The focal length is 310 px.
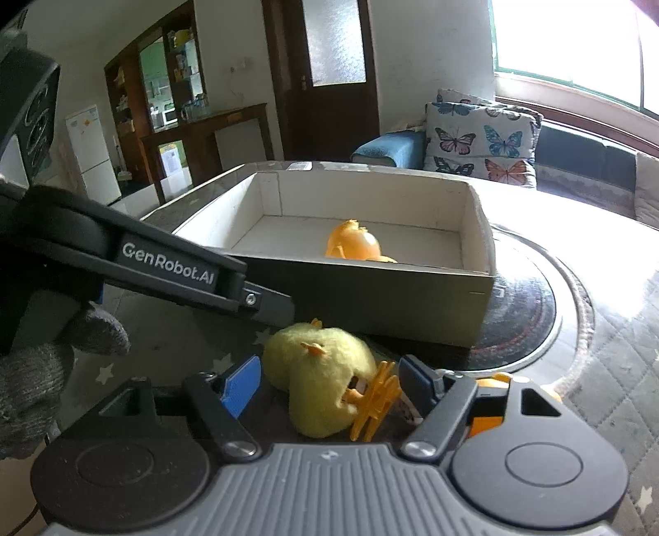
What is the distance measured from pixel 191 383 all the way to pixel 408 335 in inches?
7.02

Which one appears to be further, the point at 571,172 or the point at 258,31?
the point at 258,31

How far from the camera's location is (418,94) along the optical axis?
63.04 inches

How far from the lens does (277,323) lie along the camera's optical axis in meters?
0.16

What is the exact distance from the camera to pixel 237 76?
81.99 inches

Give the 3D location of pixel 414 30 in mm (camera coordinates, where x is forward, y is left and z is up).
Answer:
(1349, -528, 1578)

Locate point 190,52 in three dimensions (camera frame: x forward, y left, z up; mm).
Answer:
(2272, 1451, 2442)

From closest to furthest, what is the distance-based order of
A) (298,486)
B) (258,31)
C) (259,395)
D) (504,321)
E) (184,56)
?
(298,486)
(259,395)
(504,321)
(258,31)
(184,56)

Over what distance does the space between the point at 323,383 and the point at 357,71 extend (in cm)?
251.0

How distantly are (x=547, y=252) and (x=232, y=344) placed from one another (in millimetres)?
368

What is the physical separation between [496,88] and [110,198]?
14.301ft

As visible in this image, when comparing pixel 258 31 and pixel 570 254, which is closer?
pixel 570 254

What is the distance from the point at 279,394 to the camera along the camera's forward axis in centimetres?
20.5

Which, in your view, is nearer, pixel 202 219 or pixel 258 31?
pixel 202 219

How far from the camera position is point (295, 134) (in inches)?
90.86

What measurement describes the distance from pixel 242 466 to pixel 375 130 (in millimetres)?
2192

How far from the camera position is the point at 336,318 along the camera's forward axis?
0.786 feet

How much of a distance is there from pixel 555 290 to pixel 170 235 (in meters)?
0.33

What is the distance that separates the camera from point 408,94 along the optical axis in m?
1.63

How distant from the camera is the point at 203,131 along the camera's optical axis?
1.81 m

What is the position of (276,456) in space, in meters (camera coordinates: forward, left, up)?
(0.054, 0.011, -0.034)

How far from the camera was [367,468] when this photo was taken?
51 millimetres

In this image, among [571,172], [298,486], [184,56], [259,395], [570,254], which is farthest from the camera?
[184,56]
